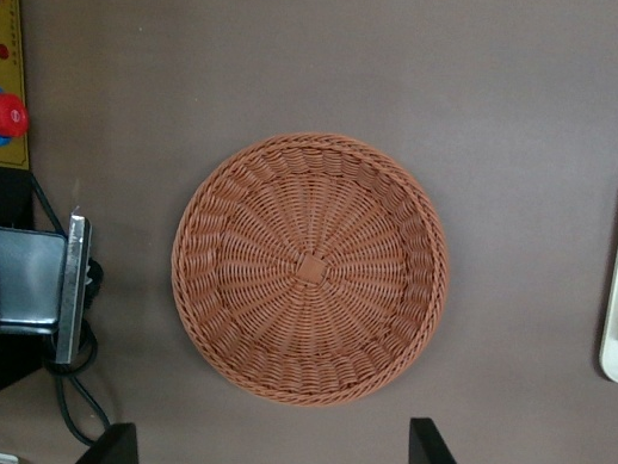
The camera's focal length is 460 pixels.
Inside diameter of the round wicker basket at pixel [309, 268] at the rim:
0.275 metres
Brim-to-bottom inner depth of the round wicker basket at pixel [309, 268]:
0.047 metres
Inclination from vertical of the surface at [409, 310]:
34°
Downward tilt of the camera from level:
86°
